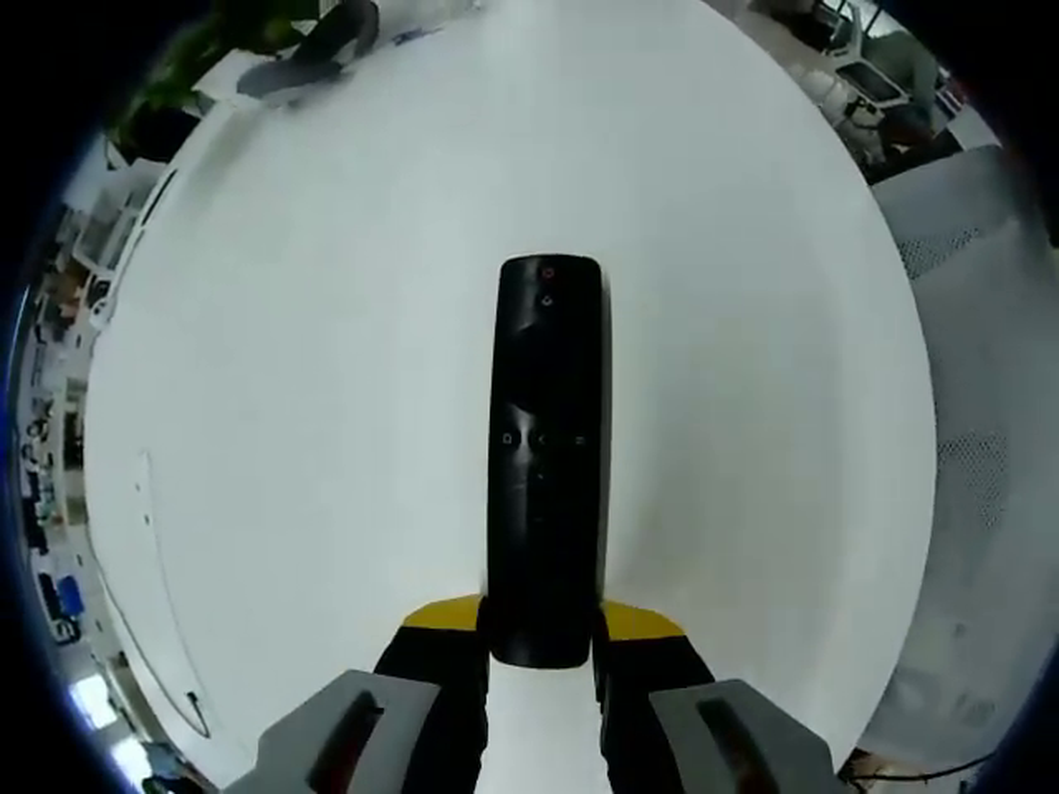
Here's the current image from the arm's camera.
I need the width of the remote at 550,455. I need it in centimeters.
About 3.7 cm
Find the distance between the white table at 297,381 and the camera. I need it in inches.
About 5.3 in
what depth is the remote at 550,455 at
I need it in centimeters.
About 10.5 cm
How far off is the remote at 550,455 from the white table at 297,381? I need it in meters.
About 0.127 m
